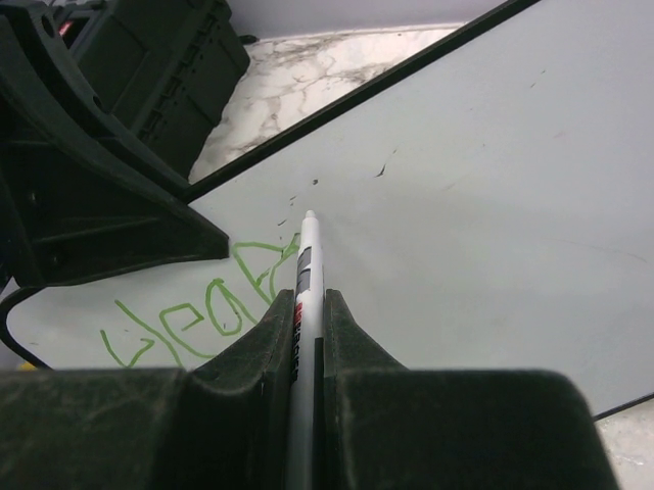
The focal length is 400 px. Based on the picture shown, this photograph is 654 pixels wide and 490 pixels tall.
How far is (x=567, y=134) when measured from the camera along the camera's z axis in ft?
0.605

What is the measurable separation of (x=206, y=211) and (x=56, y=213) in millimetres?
60

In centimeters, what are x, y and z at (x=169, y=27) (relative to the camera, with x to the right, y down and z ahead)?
(-20.9, -28.6, 51.5)

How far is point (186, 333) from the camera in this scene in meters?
0.223

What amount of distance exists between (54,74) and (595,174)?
24.2 centimetres

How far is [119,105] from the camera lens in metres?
0.477

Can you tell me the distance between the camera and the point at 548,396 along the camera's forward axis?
0.115 feet

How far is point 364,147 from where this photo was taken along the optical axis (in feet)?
0.593

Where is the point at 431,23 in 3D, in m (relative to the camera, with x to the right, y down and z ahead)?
(0.141, -0.309, 0.550)

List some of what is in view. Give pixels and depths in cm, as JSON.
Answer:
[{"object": "white marker pen", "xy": [307, 265], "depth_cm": 14.8}]

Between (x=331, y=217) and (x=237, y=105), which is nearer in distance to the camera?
(x=331, y=217)

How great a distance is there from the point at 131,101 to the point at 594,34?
487 mm

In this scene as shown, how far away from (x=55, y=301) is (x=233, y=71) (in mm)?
524

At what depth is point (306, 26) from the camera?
0.630m

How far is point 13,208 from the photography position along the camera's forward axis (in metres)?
0.143

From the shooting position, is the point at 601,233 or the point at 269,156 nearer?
the point at 269,156

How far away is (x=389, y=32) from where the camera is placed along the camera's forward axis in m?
0.575

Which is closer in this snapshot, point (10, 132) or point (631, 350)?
point (10, 132)
